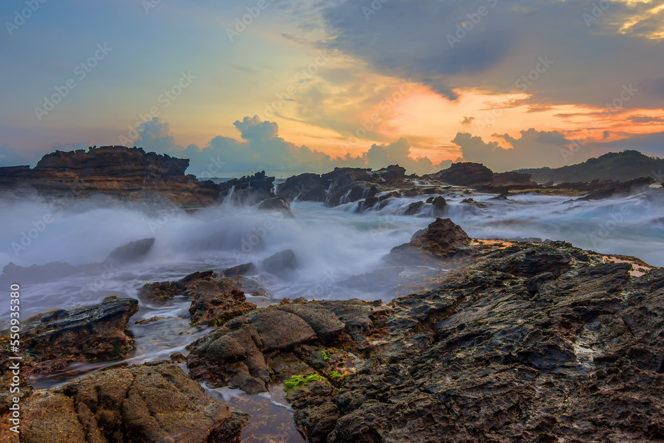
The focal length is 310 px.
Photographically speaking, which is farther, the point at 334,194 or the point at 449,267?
the point at 334,194

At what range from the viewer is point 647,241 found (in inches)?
826

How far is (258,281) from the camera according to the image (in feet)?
46.6

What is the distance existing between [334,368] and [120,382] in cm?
367

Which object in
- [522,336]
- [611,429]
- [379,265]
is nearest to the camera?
[611,429]

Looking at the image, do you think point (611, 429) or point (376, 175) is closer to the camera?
point (611, 429)

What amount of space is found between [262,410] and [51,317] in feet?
25.2

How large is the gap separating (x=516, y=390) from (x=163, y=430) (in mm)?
4605

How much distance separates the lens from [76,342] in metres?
7.57

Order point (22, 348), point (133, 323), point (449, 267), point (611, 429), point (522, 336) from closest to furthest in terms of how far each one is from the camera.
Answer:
point (611, 429), point (522, 336), point (22, 348), point (133, 323), point (449, 267)

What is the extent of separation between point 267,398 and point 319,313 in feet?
8.69

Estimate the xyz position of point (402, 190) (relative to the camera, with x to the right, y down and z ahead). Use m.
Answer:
(11.62, -5.18, 52.03)

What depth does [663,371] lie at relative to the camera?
3.84 m

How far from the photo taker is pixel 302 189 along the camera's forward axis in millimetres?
74312

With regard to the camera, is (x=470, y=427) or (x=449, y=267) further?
(x=449, y=267)

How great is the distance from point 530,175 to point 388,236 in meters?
64.0

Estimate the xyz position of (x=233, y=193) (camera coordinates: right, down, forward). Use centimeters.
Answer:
(-1312, -371, 4172)

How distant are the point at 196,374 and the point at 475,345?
5.36m

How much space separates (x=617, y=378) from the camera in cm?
387

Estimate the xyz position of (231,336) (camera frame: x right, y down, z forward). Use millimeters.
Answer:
(-2195, 2507, 6844)

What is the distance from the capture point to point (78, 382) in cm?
455

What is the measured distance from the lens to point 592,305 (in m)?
5.54

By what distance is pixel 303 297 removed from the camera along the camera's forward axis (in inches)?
444
